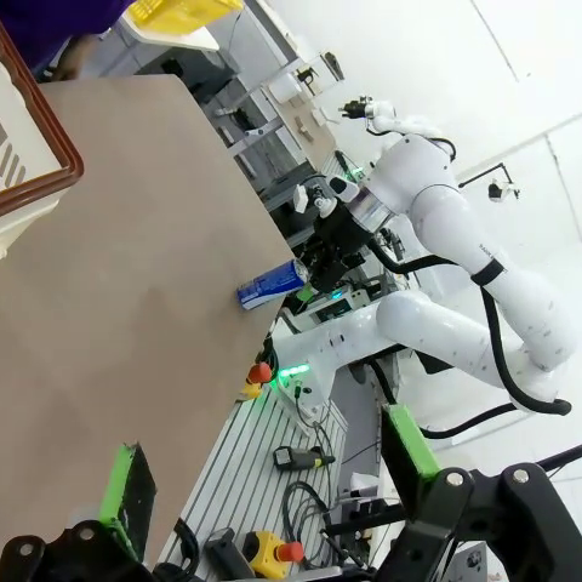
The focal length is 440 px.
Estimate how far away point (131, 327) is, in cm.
54.8
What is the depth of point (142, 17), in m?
0.885
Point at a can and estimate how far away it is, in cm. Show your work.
Position in the image: (286, 278)
Edges: (240, 301), (305, 268)
Size in pixels = sqrt((305 - 240)**2 + (301 - 268)**2) = 73 px
Real size ~ 13.3 cm
Distance = focal length * real size / size in pixels = 440 * 13.3 / 73 = 80.2 cm
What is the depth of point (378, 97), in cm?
385.5
